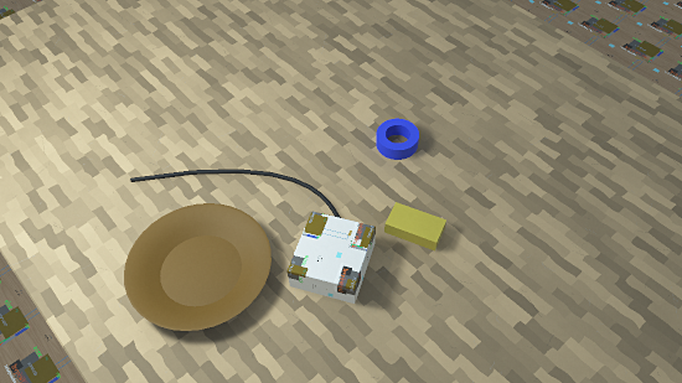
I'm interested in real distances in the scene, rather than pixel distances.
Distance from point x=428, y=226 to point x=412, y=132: 14.6 centimeters
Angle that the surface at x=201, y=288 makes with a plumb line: 90°
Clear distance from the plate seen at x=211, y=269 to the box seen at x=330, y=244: 2.2 centimeters
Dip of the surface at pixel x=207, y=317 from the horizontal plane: 25°
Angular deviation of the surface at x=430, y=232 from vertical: 89°
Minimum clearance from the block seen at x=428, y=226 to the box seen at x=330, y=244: 1.9 centimeters
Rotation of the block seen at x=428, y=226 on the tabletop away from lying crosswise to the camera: 25°
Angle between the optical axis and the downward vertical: 37°
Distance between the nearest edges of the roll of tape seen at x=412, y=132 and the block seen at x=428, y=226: 8.1 centimeters
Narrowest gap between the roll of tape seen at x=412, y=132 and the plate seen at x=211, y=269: 18.9 centimeters
